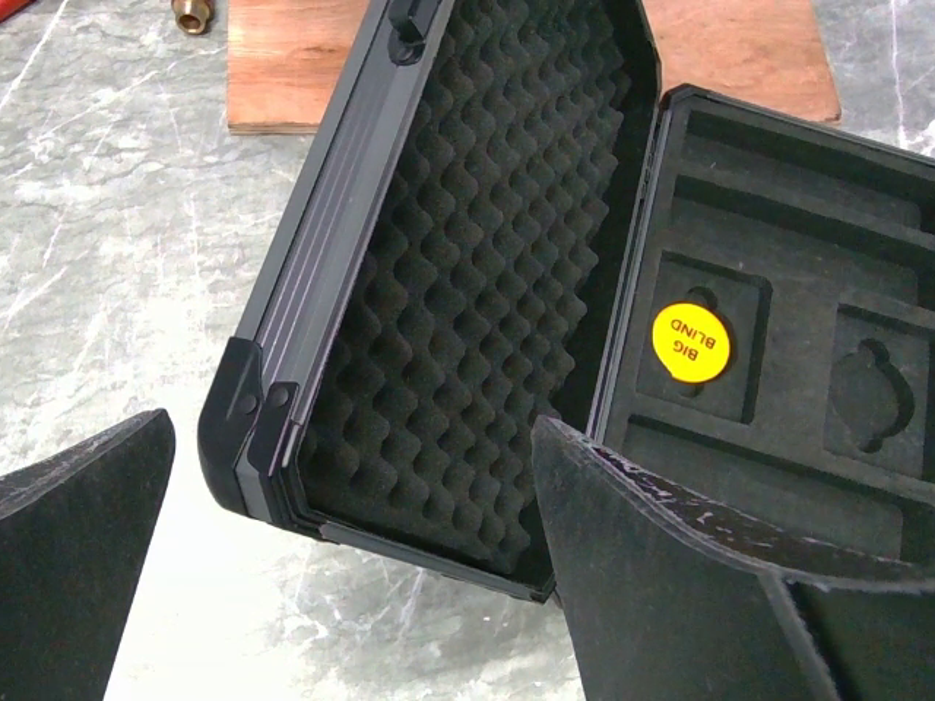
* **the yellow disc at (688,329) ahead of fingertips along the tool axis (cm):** 16.9
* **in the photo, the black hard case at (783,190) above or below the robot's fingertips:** above
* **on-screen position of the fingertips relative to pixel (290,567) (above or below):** above
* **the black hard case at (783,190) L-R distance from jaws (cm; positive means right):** 25.3
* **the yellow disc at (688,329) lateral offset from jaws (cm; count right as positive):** 19.2
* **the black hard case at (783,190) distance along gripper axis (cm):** 24.1
